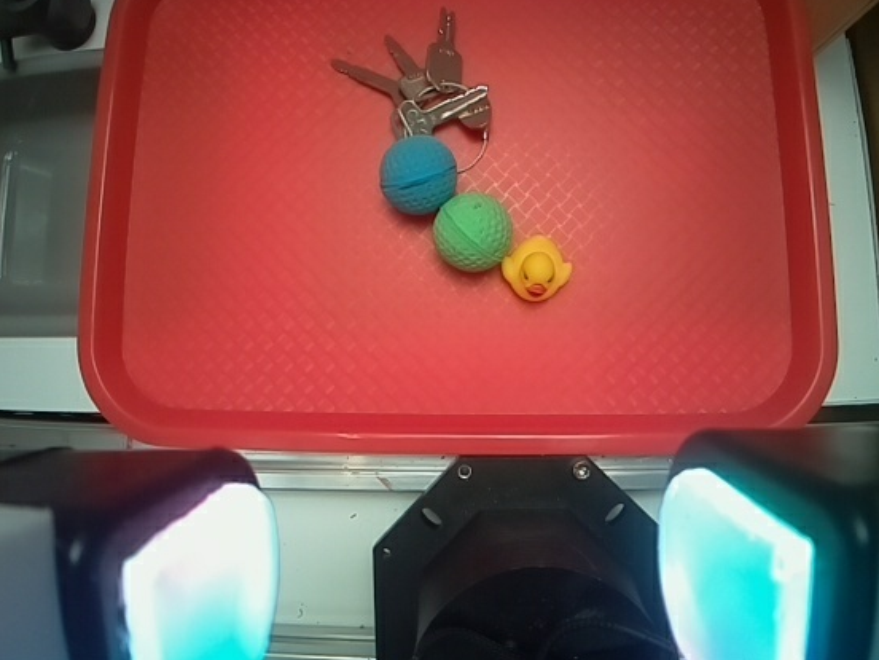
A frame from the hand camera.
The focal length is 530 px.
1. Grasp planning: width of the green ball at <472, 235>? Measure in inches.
That'd be about 1.6 inches.
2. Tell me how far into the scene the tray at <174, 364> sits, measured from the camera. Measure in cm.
The depth is 28.6 centimeters.
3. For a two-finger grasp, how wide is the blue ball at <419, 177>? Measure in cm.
Approximately 3.7 centimeters.
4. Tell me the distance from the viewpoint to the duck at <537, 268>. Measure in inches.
Roughly 10.2 inches from the viewpoint.
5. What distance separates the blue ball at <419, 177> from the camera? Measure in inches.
Its depth is about 10.1 inches.
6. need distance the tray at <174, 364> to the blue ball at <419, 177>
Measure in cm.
It comes to 17.1 centimeters.
